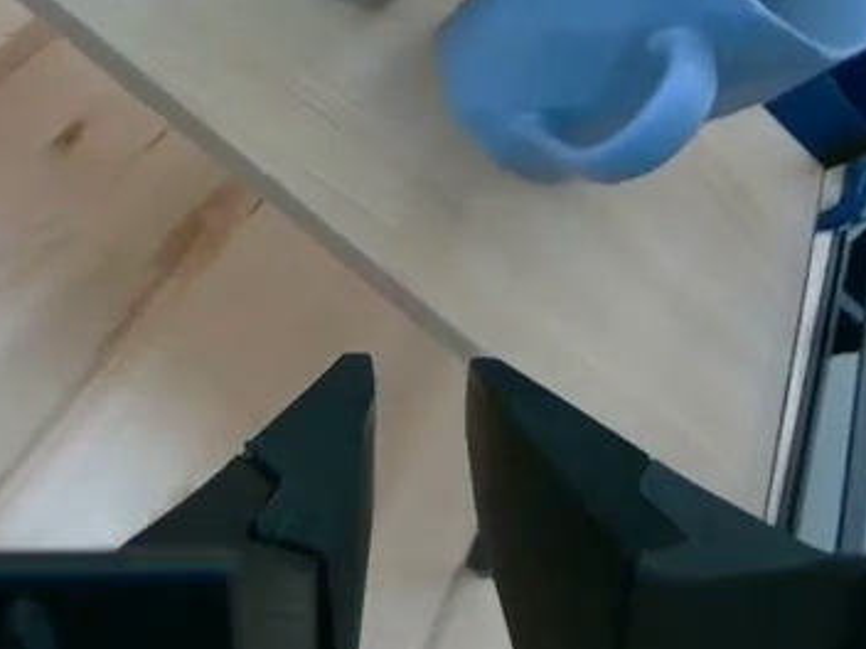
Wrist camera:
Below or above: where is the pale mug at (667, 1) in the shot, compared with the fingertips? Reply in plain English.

The pale mug at (667, 1) appears above the fingertips in the shot.

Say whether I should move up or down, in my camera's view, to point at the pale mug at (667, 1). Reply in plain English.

In this camera frame, the fingers aim at the pale mug at (667, 1) once they move up.

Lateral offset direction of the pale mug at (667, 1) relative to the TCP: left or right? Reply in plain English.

Compared with the jaws, the pale mug at (667, 1) is off to the right.

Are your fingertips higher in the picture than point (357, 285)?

No.

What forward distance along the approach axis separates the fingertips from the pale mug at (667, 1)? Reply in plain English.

To be level with the pale mug at (667, 1), the gripper must still advance 99 mm.

